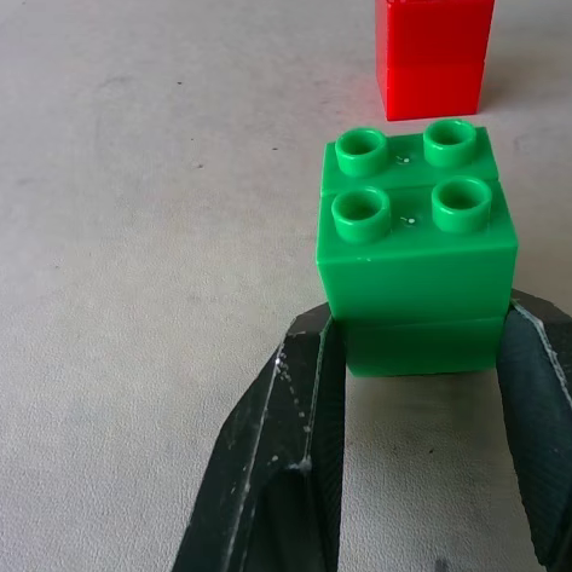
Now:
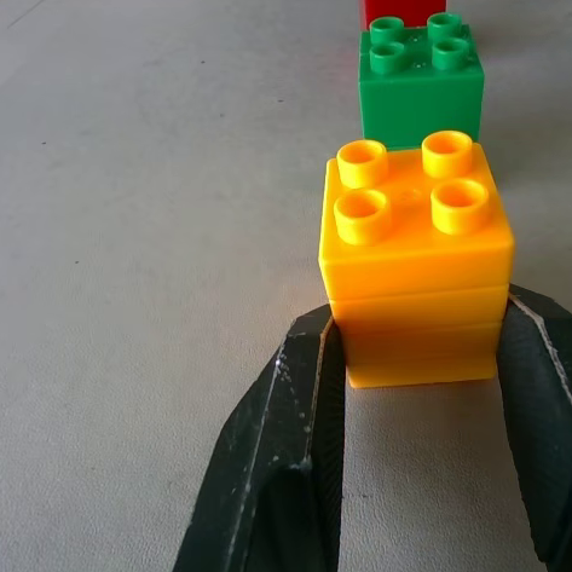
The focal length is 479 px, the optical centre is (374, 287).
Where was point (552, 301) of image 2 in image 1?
on the gripper
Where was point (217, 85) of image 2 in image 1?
[211, 126]
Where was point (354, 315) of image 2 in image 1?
moved
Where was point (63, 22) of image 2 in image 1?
[24, 20]
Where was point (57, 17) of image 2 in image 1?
[17, 12]
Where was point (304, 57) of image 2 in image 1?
[319, 92]
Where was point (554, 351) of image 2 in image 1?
on the gripper
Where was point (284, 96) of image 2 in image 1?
[296, 149]
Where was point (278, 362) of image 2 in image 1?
on the gripper
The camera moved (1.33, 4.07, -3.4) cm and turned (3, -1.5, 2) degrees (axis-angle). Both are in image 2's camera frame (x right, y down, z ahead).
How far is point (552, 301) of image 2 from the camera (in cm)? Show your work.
Match in image 1: it moves with the camera, so can't triangulate
Depth ≈ 8.4 cm
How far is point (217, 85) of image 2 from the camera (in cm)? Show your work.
Match in image 1: (211, 126)
Lens distortion: small
Corrected for the turn = (211, 126) rotated by (-3, 1.5, -2) degrees = (222, 160)
Shift in y = 160 − 85 = 75 px
Pixels from centre = 160 − 287 = -127 px
Depth = (focal length × move down − pixels from centre × move ahead) / shift = (479 × 4.07 − (-127) × (-3.4)) / 75 = (1949.53 − 431.8) / 75 = 1517.73 / 75 = 20.2 cm
